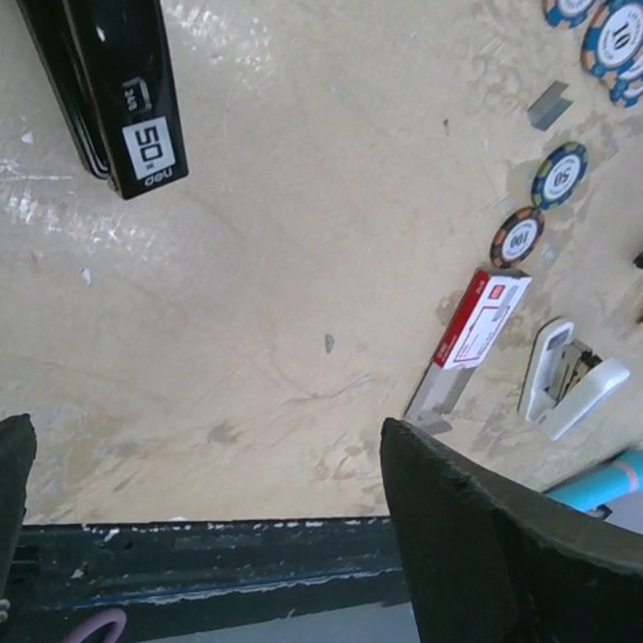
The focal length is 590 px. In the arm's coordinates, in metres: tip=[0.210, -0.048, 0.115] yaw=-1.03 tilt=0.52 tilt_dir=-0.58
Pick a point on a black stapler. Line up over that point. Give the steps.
Black stapler: at (99, 34)
Spot straight below the gripper: (88, 245)
Gap right in the image ≈ 0.000 m
Gap up in the image ≈ 0.081 m
Image right, in the arm's axes = (cos(yaw), sin(yaw)) = (cos(-1.03), sin(-1.03)) = (0.515, -0.857)
Image up, in the arm's axes = (-sin(yaw), cos(yaw)) = (0.857, 0.515)
Move = gap right * image right + gap up * image up = 0.000 * (0.515, -0.857) + 0.081 * (0.857, 0.515) = (0.069, 0.042) m
Goal = tip + move = (0.210, -0.048) + (0.069, 0.042) = (0.279, -0.006) m
Distance to move = sqrt(0.069^2 + 0.042^2) = 0.081 m
Already lined up (within 0.02 m)? 0.081 >= 0.02, so no
